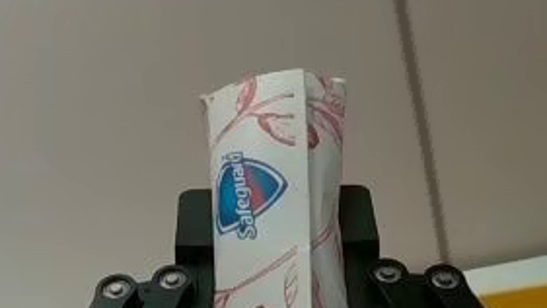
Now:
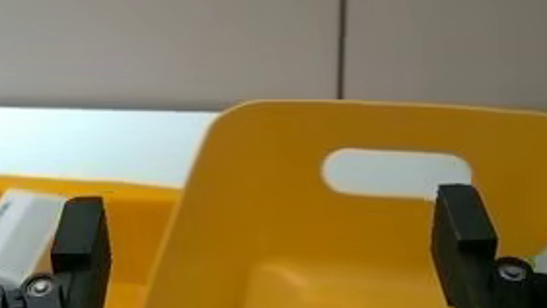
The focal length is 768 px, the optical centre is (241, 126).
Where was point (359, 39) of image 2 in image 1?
[456, 196]
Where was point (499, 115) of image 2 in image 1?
out of view
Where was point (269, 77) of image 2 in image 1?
hidden
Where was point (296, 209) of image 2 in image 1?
out of view
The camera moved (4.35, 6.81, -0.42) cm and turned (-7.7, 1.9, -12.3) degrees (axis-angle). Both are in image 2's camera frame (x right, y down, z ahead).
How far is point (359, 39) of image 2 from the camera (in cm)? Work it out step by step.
Match in image 1: (456, 196)
Lens distortion: small
With the camera's turn undone = (456, 196) rotated by (7.7, -1.9, 12.3) degrees = (419, 134)
Parallax in y = 134 - 39 = 95 px
Pixels from centre = 134 - 126 = 8 px
Depth = (focal length × move down - pixels from centre × move ahead) / parallax = (768 × 6.81 - 8 × (-0.42)) / 95 = (5230.08 - (-3.36)) / 95 = 5233.44 / 95 = 55.1 cm
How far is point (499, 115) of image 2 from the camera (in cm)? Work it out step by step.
Match in image 1: out of view, so can't triangulate
Depth ≈ 39.3 cm
